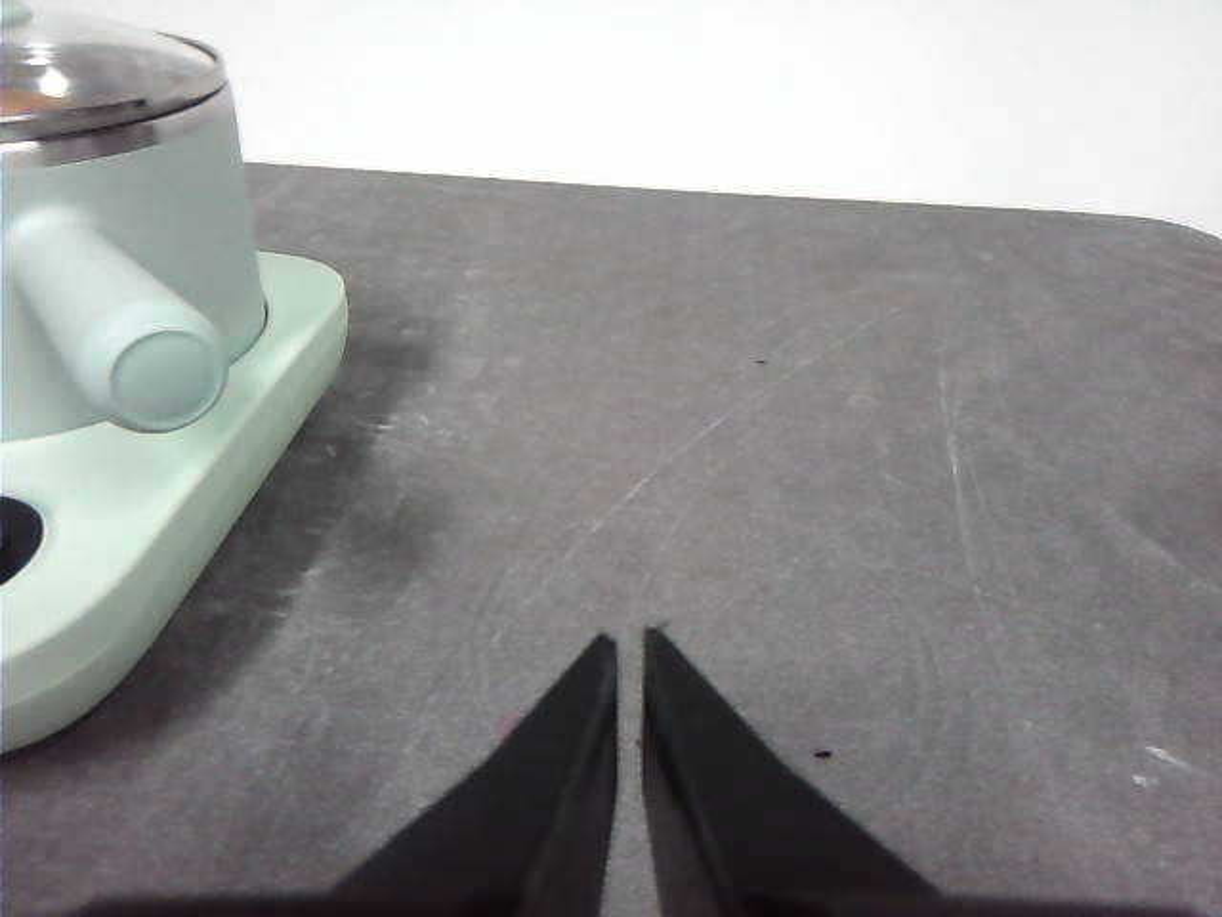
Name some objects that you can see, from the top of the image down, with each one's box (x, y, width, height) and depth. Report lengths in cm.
mint green pot: [0, 0, 265, 441]; 20.4 cm
mint green toy stove: [0, 252, 348, 499]; 23.2 cm

